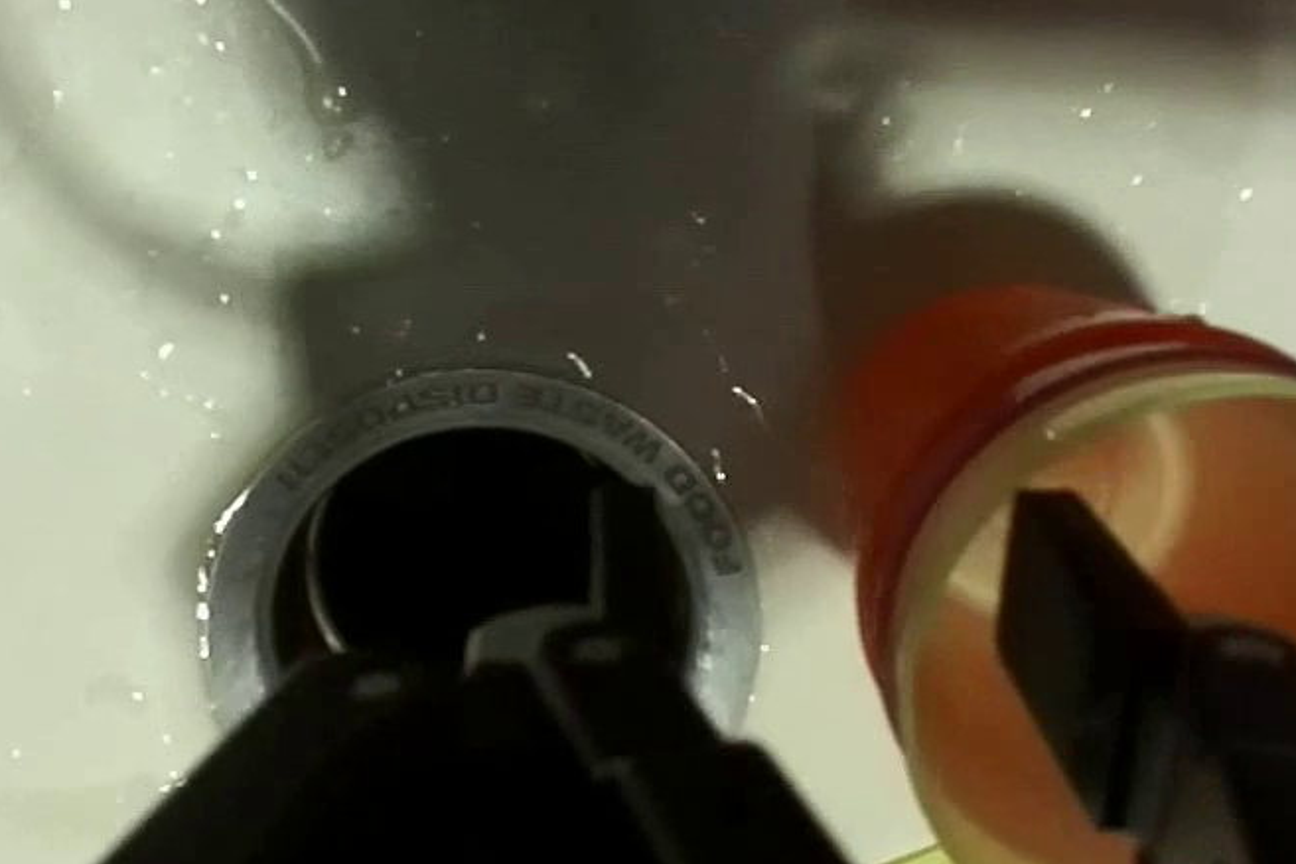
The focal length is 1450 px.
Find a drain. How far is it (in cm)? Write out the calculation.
Location: (405, 529)
Endpoints: (218, 546), (746, 548)
Size in pixels = √((746 - 218)² + (548 - 546)²) = 528 px
True size ≈ 10.6 cm
Depth = focal length × true size / size in pixels = 1450 × 10.6 / 528 = 29.1 cm
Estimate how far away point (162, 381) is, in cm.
27.7
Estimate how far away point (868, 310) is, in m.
0.282
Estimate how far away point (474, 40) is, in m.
0.263
